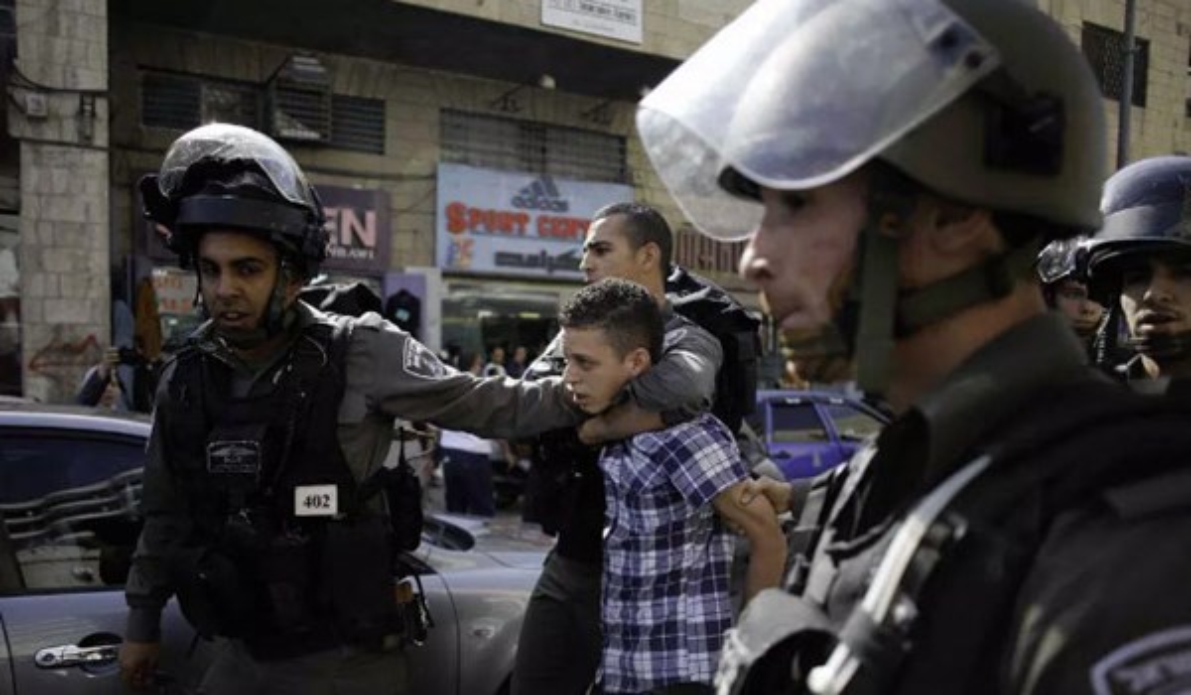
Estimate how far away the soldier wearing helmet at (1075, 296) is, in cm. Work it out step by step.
Edges: (1061, 239), (1091, 358)
Actual size: about 35.4 cm
Apparent size = sqrt((1091 - 1061)^2 + (358 - 239)^2) = 123 px
Focal length: about 910 px
Distance from the camera = focal length * actual size / apparent size = 910 * 35.4 / 123 = 261.9 cm
